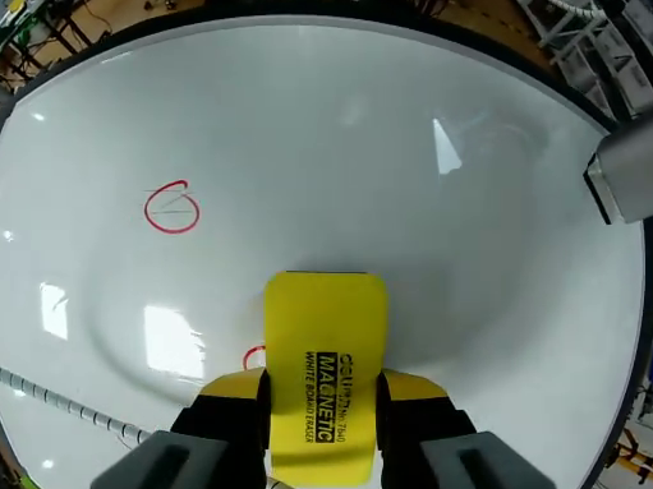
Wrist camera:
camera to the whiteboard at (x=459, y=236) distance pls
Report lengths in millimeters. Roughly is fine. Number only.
138
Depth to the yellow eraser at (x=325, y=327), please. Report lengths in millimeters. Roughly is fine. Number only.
94
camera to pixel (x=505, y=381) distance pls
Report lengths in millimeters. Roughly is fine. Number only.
130
